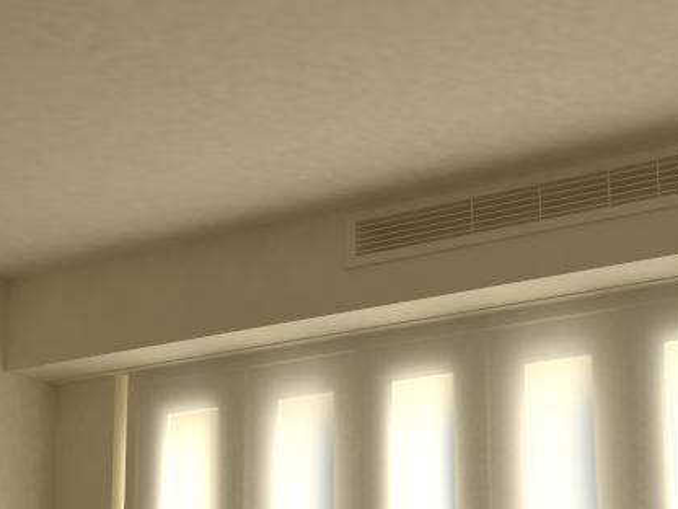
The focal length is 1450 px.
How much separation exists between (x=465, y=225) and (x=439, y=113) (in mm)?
884

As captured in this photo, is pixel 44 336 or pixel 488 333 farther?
pixel 44 336

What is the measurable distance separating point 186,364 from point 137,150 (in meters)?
1.41

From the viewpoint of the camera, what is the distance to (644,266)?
4.76m

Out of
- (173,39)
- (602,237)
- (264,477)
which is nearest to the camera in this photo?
(173,39)

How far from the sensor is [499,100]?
447 cm

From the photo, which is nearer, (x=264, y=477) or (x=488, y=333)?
(x=488, y=333)

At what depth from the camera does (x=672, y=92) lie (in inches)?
173

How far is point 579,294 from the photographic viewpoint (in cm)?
506

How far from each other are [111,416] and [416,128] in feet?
7.44

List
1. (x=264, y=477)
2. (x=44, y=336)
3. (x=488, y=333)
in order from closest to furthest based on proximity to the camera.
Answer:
(x=488, y=333), (x=264, y=477), (x=44, y=336)

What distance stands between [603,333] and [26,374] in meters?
2.61

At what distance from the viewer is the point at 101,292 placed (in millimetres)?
6042

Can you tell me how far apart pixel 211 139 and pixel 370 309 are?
0.91m

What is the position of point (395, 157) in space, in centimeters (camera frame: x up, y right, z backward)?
(33, 19, -494)

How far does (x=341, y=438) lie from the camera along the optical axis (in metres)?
5.54

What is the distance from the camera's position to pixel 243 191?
5.27 m

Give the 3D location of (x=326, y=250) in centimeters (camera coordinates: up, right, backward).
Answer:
(1, -4, -544)

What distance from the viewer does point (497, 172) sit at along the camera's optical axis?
5063 millimetres

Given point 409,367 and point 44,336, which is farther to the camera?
point 44,336

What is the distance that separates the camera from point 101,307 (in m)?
6.02

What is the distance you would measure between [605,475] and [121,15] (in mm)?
2224

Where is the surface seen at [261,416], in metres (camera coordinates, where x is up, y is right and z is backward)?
(-0.65, -0.31, -5.78)
